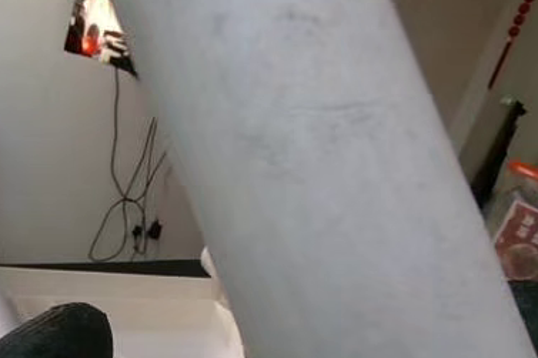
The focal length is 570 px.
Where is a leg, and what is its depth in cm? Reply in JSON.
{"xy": [336, 226], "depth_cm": 6.0}
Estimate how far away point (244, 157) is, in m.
0.063
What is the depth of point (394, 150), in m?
0.062
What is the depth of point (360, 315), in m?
0.060
